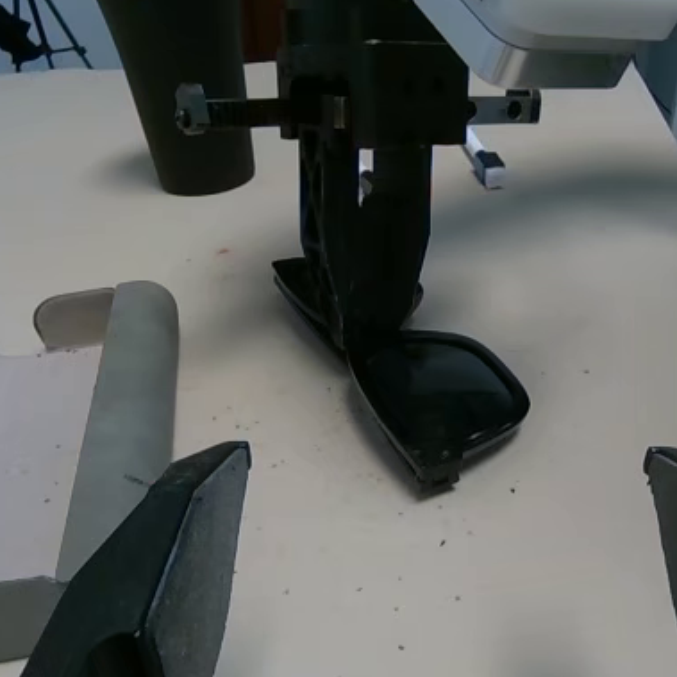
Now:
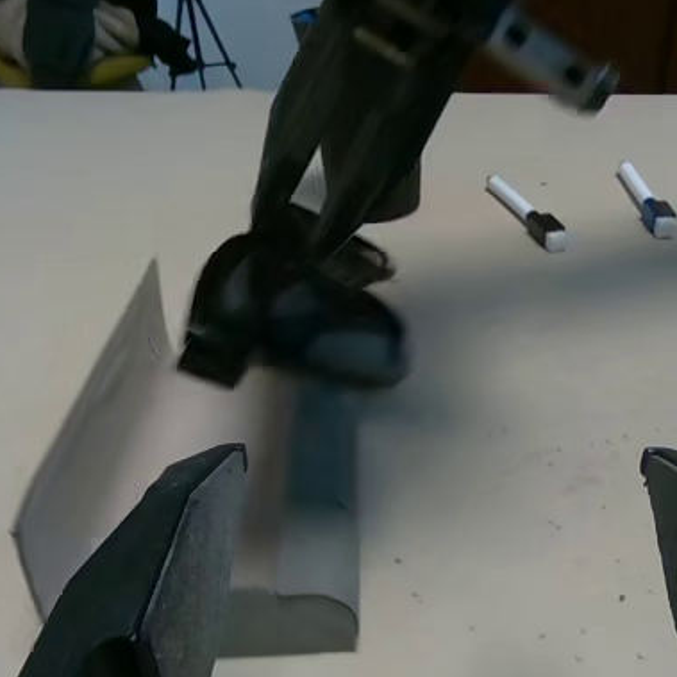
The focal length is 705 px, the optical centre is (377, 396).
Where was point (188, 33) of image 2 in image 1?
[28, 16]
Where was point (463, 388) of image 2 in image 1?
[290, 350]
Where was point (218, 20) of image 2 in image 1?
[59, 2]
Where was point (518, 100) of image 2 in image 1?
hidden
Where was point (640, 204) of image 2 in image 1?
[472, 157]
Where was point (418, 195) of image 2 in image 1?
[252, 163]
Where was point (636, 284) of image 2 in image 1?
[467, 234]
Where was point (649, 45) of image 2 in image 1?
hidden
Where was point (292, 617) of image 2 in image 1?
hidden
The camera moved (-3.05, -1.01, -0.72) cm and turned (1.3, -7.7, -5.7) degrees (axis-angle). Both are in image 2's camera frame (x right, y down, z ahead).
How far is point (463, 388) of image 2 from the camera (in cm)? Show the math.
In image 1: (290, 350)
Lens distortion: small
Corrected for the turn = (290, 350) rotated by (-1.3, 7.7, 5.7) degrees = (389, 363)
Disparity in x = 389 − 463 = -74 px
Pixels from centre = 389 − 377 = 12 px
Depth = (focal length × move right − pixels from centre × move ahead) / disparity = (705 × (-3.05) − 12 × (-0.72)) / (-74) = (-2150.25 − (-8.64)) / (-74) = -2141.61 / (-74) = 28.9 cm
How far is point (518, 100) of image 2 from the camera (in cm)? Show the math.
In image 1: hidden, so can't triangulate
Estimated depth ≈ 65.1 cm
